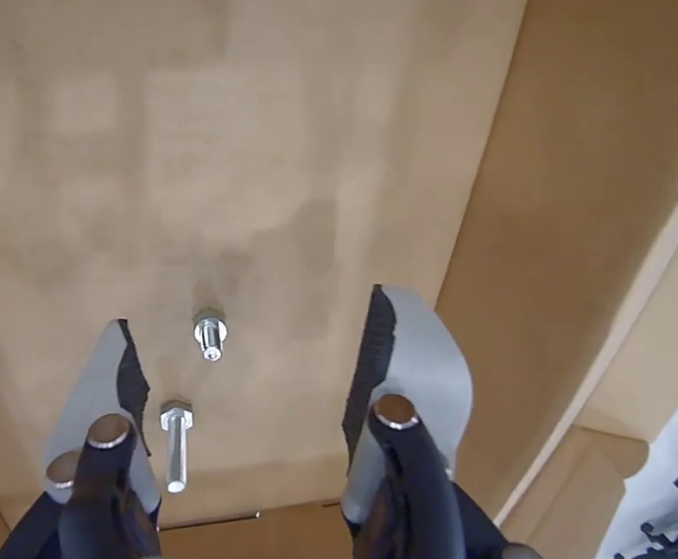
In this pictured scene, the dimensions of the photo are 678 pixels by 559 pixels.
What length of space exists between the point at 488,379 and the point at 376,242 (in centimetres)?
6.8

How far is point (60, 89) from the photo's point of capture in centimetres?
10.8

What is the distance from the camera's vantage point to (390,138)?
0.478 ft

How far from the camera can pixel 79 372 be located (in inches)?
5.76

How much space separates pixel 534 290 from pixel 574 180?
0.117ft

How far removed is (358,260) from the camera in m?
0.164

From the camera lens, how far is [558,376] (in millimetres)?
140

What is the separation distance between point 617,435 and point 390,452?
1.142ft

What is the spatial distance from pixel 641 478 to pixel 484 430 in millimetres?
2774

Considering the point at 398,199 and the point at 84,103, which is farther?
the point at 398,199

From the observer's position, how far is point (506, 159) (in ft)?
0.496

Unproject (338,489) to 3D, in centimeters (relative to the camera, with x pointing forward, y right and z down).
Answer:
(23.2, -0.2, 12.2)

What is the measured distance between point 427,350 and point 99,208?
10.6 cm

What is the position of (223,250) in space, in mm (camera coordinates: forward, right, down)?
(144, -42, -10)

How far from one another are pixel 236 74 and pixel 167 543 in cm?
22.0

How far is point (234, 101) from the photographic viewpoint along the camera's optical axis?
125 millimetres

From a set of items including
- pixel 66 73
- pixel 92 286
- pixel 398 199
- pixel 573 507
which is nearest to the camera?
pixel 66 73

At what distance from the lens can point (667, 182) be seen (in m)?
0.111

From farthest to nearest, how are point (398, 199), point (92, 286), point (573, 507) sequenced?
1. point (573, 507)
2. point (398, 199)
3. point (92, 286)

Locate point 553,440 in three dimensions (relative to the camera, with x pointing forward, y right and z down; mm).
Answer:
(147, 73, 56)

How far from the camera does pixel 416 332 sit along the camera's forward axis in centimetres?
10.1

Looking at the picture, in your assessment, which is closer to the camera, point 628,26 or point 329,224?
point 628,26

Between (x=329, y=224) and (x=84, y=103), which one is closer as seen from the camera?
(x=84, y=103)
